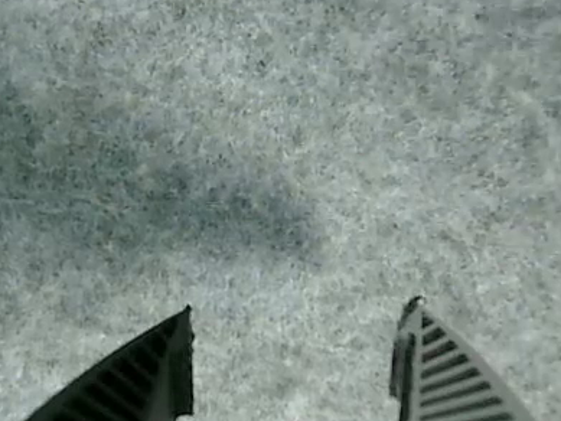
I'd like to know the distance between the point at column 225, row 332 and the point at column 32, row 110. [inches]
2.7 inches
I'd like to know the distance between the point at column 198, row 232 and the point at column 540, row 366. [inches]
3.3 inches
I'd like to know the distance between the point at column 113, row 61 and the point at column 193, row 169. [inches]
1.2 inches
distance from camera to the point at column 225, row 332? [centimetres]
15.2 centimetres
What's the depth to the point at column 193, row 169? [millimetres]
149 millimetres
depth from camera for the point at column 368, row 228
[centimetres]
15.0 centimetres
